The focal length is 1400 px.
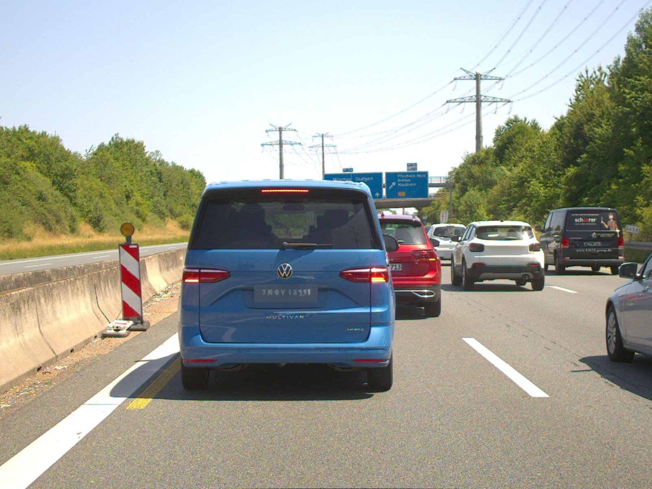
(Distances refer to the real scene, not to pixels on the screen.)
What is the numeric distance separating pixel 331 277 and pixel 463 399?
4.99ft

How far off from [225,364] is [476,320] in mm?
10189

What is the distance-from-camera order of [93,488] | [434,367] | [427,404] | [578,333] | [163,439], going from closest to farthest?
[93,488]
[163,439]
[427,404]
[434,367]
[578,333]

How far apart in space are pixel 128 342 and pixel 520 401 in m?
6.92

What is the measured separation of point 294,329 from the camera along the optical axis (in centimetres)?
1166

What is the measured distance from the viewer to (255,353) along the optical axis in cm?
1159

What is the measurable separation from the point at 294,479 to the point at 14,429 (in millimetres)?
2747

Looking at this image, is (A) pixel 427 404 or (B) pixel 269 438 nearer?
(B) pixel 269 438

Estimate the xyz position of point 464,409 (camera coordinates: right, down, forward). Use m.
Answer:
(1.12, 1.33, 11.30)

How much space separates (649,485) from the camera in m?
8.06

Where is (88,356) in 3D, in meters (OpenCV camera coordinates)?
(-2.68, 1.25, 15.74)

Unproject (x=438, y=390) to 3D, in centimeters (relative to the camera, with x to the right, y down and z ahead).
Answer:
(101, 130, 1252)

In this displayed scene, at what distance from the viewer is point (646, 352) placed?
14042 mm

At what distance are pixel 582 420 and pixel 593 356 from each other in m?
5.09

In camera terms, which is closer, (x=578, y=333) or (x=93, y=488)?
(x=93, y=488)

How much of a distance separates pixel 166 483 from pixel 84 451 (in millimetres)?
1233

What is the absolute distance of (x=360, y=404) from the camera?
1155cm

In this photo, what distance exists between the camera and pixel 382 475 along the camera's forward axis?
8.28m

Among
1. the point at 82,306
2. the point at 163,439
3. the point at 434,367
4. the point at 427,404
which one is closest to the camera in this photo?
the point at 163,439

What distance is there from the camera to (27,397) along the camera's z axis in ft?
39.5

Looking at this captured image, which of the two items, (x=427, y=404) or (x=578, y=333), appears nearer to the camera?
(x=427, y=404)

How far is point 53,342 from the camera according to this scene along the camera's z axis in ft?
48.2

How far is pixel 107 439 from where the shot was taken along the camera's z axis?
9.95 metres
